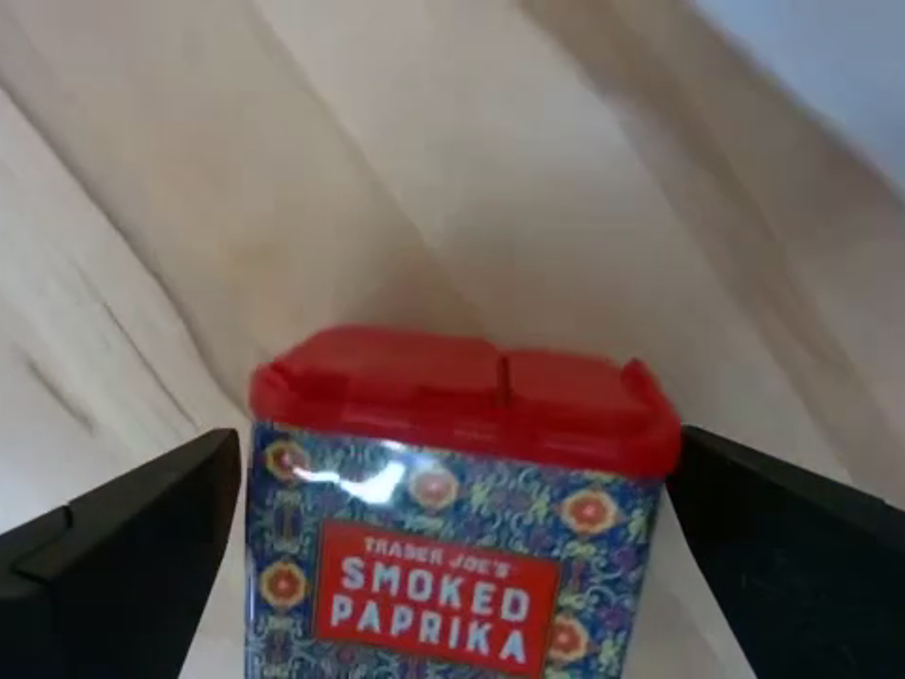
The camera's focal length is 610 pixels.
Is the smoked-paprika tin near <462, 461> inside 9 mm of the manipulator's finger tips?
No
